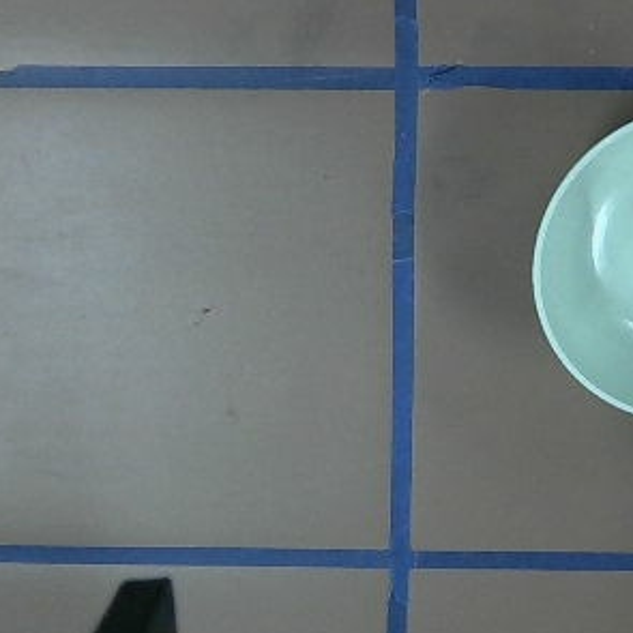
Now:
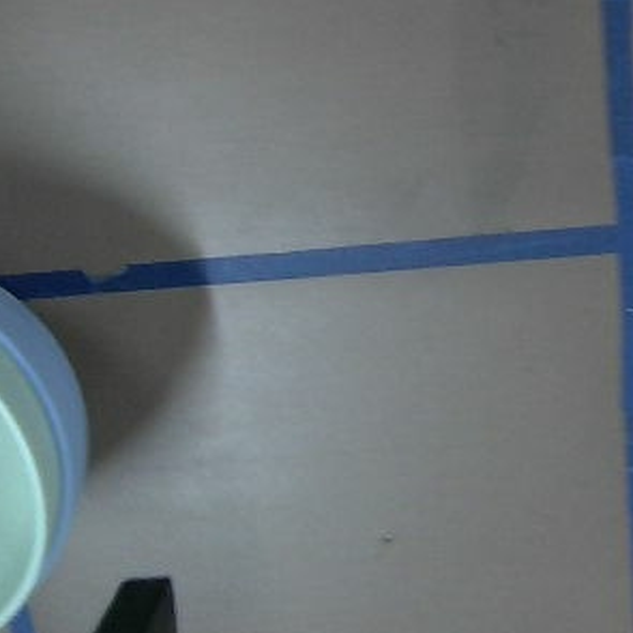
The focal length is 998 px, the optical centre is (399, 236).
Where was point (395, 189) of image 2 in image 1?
[235, 25]
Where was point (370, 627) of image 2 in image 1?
[184, 382]
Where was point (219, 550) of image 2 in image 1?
[69, 310]
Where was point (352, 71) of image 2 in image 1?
out of view
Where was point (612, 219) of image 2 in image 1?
[393, 64]
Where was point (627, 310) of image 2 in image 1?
[399, 134]
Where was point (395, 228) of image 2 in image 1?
[232, 55]
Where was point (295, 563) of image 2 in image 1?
[129, 324]
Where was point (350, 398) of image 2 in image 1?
[186, 189]
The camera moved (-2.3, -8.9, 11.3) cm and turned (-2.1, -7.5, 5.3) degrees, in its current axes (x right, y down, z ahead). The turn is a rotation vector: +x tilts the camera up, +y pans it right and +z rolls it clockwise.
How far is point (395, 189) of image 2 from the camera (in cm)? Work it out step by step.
Match in image 1: (235, 25)
Lens distortion: small
Corrected for the turn = (235, 25) rotated by (2.1, 7.5, -5.3) degrees = (346, 0)
Parallax in y = 0 - 189 = -189 px
Pixels from centre = 0 - 236 = -236 px
Depth = (focal length × move down - pixels from centre × move ahead) / parallax = (998 × (-8.9) - (-236) × 11.3) / (-189) = (-8882.2 - (-2666.8)) / (-189) = -6215.4 / (-189) = 32.9 cm
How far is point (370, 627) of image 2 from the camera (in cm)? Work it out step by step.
Match in image 1: (184, 382)
Lens distortion: small
Corrected for the turn = (184, 382) rotated by (2.1, 7.5, -5.3) degrees = (331, 355)
Parallax in y = 355 - 627 = -272 px
Pixels from centre = 355 - 236 = 119 px
Depth = (focal length × move down - pixels from centre × move ahead) / parallax = (998 × (-8.9) - 119 × 11.3) / (-272) = (-8882.2 - 1344.7) / (-272) = -10226.9 / (-272) = 37.6 cm
